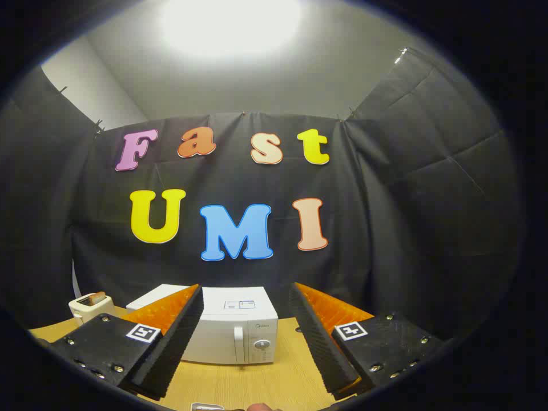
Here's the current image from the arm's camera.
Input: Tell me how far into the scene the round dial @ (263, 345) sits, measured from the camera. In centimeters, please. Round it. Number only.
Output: 33
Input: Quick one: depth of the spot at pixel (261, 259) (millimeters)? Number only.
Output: 823
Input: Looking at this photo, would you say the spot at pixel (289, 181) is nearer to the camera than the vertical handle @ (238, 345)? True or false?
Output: False
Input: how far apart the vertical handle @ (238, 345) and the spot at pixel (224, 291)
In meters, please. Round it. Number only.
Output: 0.26
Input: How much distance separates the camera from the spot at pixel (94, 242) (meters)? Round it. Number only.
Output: 0.65
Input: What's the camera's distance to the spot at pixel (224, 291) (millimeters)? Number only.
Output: 552
